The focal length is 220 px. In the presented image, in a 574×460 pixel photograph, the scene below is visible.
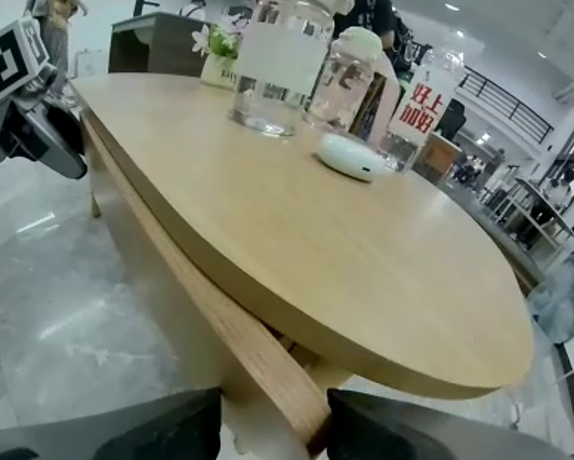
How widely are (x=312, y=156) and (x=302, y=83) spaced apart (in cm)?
7.2

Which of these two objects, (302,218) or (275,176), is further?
(275,176)

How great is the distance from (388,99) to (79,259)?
83.8 centimetres

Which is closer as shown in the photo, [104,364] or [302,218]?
[302,218]

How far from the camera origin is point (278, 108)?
20.8 centimetres

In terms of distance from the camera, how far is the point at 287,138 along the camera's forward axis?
22.8 cm

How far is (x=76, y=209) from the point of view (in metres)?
0.633

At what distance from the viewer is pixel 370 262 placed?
4.03 inches

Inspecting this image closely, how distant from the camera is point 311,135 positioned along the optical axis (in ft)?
0.953

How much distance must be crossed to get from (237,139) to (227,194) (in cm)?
8.8

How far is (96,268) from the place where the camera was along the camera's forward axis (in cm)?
49.0

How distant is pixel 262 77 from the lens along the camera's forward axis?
0.193 metres

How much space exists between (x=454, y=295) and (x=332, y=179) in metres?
0.113

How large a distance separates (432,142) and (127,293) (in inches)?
126.60

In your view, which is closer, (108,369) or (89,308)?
(108,369)

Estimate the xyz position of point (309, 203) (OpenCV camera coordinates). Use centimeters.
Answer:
(1.3, -1.5, 12.5)

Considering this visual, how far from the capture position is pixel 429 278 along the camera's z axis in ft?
0.368

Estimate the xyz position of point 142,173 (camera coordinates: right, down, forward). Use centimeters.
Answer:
(-7.1, -3.1, 10.1)

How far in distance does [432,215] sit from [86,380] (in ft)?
2.077

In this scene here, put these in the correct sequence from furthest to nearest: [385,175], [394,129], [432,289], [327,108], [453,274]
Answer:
[327,108], [394,129], [385,175], [453,274], [432,289]

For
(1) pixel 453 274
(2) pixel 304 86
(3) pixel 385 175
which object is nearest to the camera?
(1) pixel 453 274

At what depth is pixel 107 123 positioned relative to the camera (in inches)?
5.48

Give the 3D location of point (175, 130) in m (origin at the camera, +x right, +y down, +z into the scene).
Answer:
(-0.081, -0.077, 0.155)
